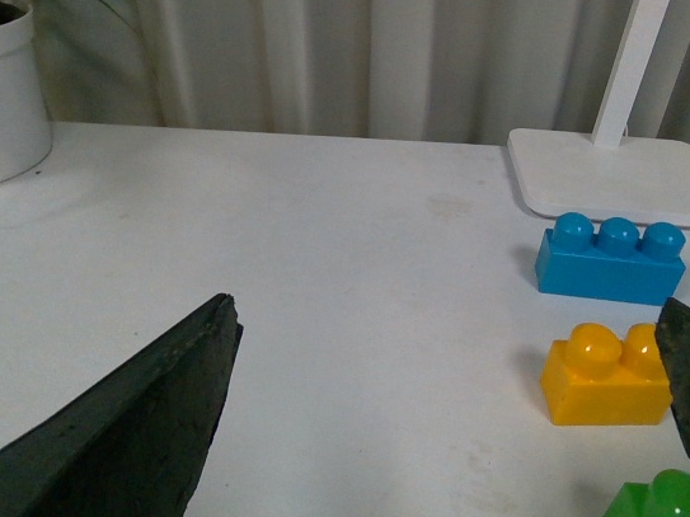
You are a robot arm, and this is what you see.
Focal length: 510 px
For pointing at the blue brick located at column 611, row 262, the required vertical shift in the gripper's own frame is down.
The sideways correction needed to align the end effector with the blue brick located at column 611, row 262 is 6 inches to the right.
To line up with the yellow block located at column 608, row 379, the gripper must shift right.
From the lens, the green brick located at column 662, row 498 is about 8 inches away.
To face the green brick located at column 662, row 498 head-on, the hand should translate 4 inches to the right and 5 inches down.
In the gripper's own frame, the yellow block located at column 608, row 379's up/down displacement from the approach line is 6 inches down.
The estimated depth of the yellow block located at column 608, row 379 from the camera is 11 inches.
